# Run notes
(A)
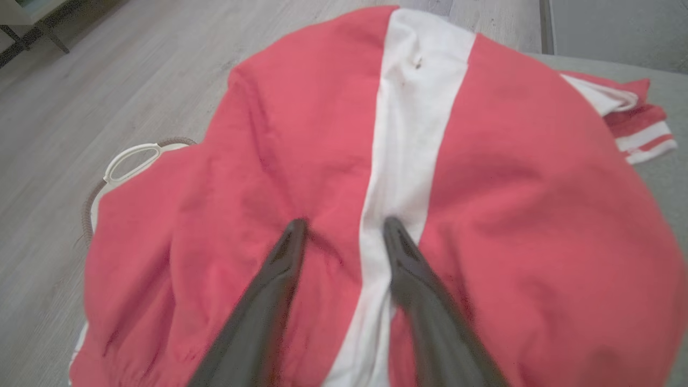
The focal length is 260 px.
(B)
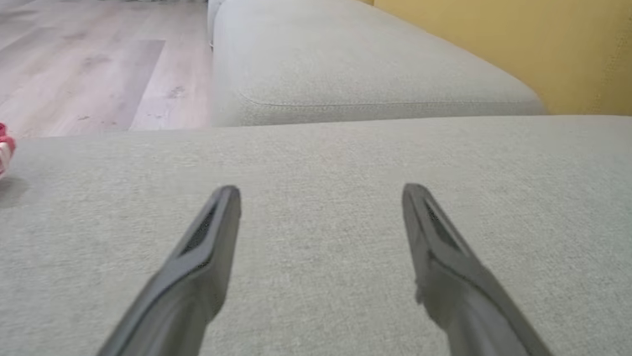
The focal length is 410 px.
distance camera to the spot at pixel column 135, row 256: 0.232 meters
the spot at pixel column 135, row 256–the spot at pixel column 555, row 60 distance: 0.786 meters
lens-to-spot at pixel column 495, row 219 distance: 0.279 meters
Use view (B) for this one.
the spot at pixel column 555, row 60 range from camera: 0.738 meters
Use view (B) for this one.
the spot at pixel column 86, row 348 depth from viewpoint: 0.182 meters
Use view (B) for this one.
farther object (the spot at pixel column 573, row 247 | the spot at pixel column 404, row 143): the spot at pixel column 404, row 143
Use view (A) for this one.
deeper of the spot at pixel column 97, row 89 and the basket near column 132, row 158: the spot at pixel column 97, row 89
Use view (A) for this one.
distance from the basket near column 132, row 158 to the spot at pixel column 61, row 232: 0.352 meters
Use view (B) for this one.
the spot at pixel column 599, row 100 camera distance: 0.683 meters
